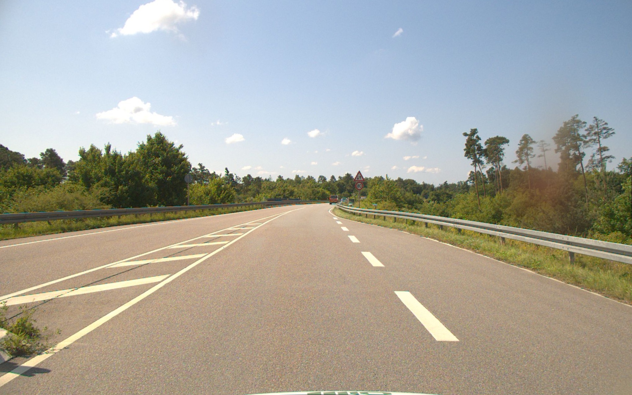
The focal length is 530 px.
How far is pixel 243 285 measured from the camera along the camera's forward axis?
9.03 metres

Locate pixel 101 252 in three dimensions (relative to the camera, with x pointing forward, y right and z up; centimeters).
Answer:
(1354, -560, -142)

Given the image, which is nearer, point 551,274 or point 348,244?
point 551,274

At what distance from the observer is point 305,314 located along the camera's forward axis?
6809 millimetres

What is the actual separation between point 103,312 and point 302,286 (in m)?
3.30

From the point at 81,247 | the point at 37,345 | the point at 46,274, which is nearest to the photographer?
the point at 37,345

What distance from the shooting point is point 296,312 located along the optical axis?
7003 millimetres

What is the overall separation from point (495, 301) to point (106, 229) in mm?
18005

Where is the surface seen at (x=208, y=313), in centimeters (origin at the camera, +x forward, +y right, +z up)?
(682, -144, -146)

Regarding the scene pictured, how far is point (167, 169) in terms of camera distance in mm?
42223

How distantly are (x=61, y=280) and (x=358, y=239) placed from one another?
1129 cm

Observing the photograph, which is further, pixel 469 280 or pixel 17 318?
pixel 469 280

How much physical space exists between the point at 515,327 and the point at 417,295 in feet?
7.12

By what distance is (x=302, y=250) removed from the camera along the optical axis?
48.3ft

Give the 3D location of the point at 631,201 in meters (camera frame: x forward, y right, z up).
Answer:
(37.12, 21.68, -0.47)

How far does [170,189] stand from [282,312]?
37399 millimetres

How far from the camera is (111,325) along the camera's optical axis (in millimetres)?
6147

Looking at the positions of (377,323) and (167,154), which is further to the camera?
(167,154)

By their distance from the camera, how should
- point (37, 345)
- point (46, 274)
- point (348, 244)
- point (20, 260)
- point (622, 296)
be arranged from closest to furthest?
point (37, 345), point (622, 296), point (46, 274), point (20, 260), point (348, 244)

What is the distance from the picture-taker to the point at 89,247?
1463 cm

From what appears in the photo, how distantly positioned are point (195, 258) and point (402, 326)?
7412 millimetres

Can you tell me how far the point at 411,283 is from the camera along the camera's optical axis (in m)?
9.42

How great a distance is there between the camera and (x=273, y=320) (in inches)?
256
